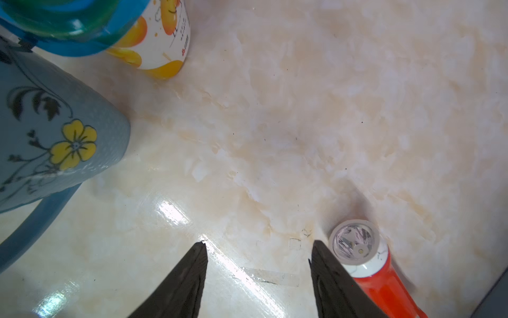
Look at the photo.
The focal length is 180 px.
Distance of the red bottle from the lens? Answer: about 152 mm
